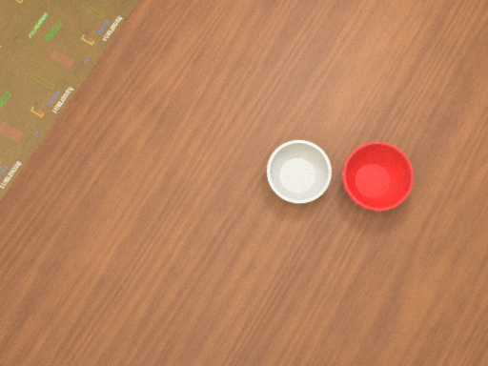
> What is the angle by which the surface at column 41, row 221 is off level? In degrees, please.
0
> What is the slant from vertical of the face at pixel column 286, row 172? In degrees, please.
90
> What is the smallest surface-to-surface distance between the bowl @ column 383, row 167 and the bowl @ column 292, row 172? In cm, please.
1.5
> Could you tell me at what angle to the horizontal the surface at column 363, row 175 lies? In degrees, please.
0
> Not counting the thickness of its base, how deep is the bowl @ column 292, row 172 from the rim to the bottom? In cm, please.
2.8
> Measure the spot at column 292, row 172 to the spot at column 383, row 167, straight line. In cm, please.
13.2
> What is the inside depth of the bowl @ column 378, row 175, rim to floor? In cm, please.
3.7
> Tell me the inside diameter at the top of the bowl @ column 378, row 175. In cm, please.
9.0
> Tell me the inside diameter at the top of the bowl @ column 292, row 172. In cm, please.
8.2
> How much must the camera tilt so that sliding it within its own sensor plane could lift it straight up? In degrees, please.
79
